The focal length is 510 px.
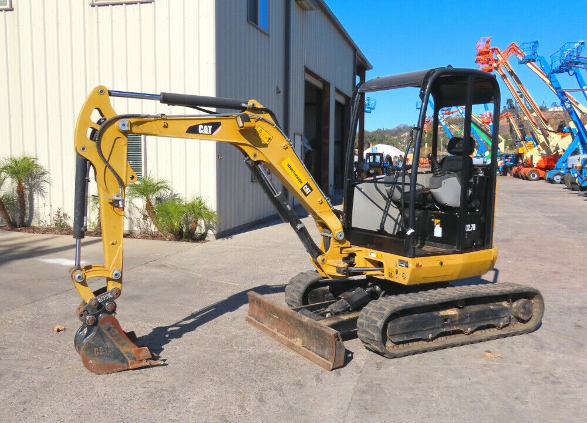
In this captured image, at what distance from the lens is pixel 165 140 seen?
11648 mm

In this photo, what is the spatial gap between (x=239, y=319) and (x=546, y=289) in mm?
4931

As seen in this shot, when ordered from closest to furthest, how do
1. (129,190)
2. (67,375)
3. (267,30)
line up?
1. (67,375)
2. (129,190)
3. (267,30)

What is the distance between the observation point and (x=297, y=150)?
17.9 meters

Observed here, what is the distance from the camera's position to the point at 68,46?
39.8 feet

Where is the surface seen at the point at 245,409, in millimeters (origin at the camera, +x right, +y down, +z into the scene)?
(-391, 1593, 4090)

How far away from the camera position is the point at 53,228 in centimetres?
1232

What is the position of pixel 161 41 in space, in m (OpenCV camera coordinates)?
(-3.00, -3.85, 11.49)

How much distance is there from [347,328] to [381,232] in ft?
3.65

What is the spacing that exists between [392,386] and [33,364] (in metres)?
3.39

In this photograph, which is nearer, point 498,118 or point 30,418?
point 30,418

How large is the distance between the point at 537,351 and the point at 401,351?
1551mm

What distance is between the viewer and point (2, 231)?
12219mm

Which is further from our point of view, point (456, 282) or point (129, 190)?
point (129, 190)

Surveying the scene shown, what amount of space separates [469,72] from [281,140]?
2.18 m

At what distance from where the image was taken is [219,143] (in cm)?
1147

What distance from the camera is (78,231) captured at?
455 cm

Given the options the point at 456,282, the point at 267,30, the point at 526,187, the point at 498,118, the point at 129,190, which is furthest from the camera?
the point at 526,187

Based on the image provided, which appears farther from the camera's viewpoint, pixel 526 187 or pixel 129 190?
pixel 526 187

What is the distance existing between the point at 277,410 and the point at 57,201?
405 inches

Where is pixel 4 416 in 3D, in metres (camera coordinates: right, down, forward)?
(-2.23, 1.58, 3.91)

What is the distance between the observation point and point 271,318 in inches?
222

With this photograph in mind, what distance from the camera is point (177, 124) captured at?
485 cm
